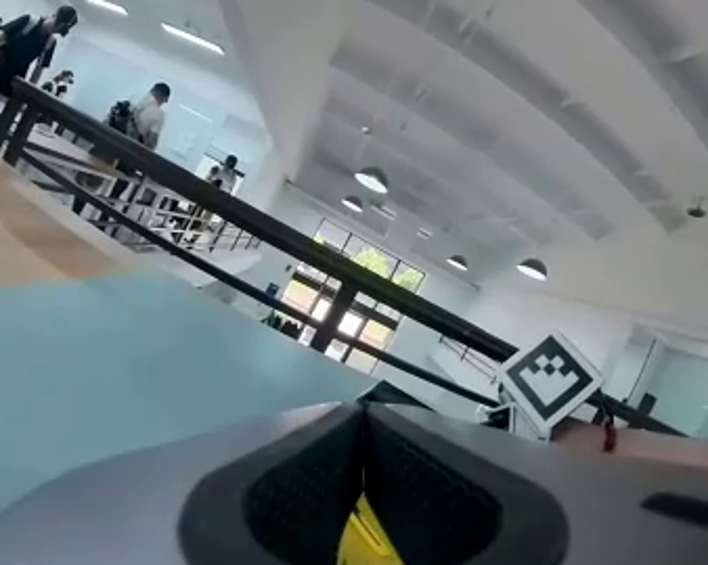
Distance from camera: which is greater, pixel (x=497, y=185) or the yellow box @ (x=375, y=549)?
pixel (x=497, y=185)
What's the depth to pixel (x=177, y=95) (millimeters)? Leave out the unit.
4189
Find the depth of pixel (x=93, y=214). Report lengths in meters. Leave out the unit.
2.177
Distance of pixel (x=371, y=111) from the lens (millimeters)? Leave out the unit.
4749
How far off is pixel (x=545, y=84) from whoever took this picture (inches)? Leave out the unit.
108.4
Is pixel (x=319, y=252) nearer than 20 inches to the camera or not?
nope
